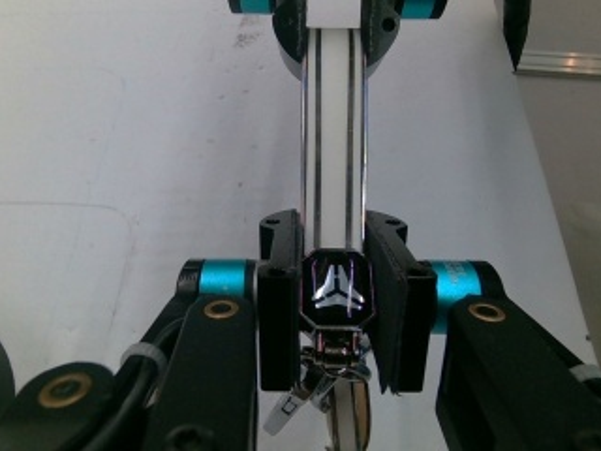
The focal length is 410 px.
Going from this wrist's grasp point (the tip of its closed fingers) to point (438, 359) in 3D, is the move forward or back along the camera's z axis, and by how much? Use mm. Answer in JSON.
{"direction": "forward", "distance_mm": 104}

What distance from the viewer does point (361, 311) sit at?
0.091m

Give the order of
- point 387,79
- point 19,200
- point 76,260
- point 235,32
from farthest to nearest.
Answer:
point 235,32, point 387,79, point 19,200, point 76,260

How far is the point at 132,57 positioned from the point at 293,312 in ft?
1.089

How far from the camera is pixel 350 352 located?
0.291ft

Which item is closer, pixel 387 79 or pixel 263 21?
pixel 387 79

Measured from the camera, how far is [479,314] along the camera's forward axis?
71mm

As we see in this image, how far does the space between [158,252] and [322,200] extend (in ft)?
0.598

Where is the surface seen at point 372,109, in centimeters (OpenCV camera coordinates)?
(5.3, -8.5, 30.0)

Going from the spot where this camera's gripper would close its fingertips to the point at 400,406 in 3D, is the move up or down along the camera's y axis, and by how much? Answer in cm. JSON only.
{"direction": "down", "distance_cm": 8.5}

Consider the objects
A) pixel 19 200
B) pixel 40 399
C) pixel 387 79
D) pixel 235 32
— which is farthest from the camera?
pixel 235 32

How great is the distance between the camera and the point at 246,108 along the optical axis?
1.001ft

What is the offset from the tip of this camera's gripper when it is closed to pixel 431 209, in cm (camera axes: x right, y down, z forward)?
(7.6, -1.8, 14.7)

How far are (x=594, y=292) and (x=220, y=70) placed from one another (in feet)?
1.276

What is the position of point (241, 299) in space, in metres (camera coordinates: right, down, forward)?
(-0.011, 0.013, 0.072)

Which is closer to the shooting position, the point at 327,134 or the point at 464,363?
the point at 464,363

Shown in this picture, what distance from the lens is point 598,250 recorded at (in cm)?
39.5

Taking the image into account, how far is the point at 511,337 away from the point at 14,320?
10.53 inches

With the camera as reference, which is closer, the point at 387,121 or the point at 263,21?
the point at 387,121

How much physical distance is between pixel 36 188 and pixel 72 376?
27.3 cm

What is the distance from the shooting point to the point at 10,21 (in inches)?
14.30

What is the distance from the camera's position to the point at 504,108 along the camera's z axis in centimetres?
29.8

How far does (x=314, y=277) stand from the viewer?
0.094m

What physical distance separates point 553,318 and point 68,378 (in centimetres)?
24.5

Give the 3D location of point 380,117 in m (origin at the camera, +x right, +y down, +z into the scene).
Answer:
(0.058, -0.078, 0.297)

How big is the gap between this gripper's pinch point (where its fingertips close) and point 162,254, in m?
0.166

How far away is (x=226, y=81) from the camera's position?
31.8cm
